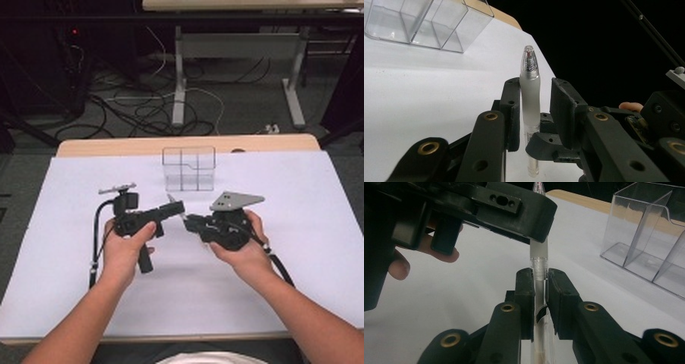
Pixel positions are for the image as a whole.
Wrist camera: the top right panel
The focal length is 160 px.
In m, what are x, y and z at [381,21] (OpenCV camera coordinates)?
(-0.152, -0.074, 0.174)

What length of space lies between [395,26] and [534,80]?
189mm

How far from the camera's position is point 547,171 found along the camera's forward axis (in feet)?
0.937

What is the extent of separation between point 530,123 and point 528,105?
0.016 metres

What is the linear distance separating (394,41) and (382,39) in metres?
0.011

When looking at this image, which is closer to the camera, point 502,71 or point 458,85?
point 458,85

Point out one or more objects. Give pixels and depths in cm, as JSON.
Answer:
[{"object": "pen", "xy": [529, 94], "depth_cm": 9.8}]

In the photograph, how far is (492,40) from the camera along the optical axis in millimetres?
378

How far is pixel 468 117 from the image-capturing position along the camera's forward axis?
0.740 feet

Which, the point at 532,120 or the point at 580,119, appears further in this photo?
the point at 532,120

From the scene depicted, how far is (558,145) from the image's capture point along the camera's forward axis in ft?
0.384

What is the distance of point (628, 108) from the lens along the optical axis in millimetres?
188

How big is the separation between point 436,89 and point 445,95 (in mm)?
14

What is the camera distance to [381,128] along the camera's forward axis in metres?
0.152

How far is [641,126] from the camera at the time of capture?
155 mm

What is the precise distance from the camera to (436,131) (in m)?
0.185

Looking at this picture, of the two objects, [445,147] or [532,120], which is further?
[532,120]

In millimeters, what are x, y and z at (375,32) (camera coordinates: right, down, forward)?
(-169, -65, 184)
